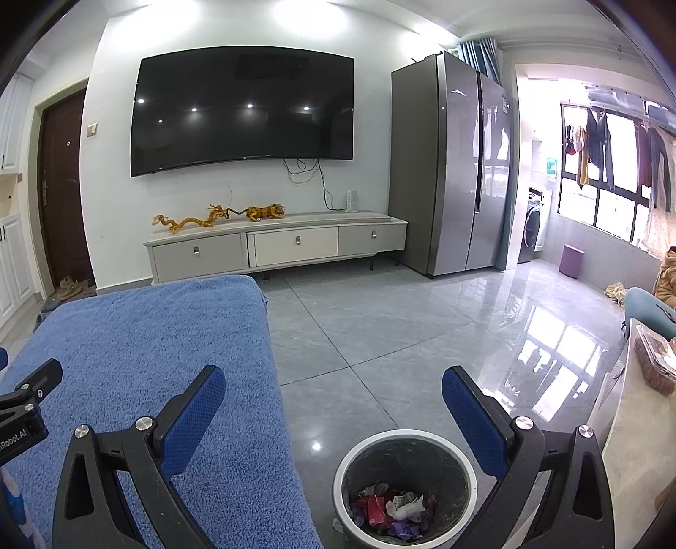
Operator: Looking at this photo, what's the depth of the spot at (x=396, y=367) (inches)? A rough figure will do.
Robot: Close to 40 inches.
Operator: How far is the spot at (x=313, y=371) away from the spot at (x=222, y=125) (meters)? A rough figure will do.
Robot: About 1.54 meters.
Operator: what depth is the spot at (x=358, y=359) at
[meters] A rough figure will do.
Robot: 1.05 meters or so.
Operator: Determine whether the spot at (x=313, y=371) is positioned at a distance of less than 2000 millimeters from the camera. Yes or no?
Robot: yes
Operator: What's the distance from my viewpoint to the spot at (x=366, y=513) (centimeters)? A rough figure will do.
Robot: Maybe 39 centimeters.
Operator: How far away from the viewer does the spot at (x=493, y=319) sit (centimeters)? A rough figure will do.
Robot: Maybe 134 centimeters.
